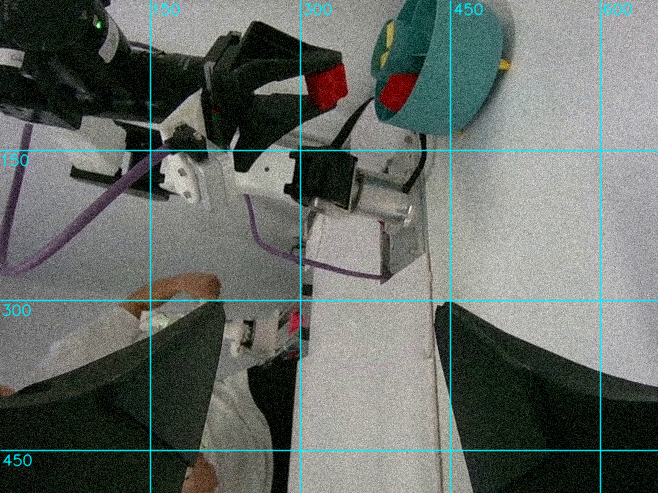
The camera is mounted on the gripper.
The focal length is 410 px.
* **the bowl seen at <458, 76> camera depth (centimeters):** 39.8
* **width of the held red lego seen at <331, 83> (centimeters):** 3.5
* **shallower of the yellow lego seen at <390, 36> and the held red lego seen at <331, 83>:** held red lego
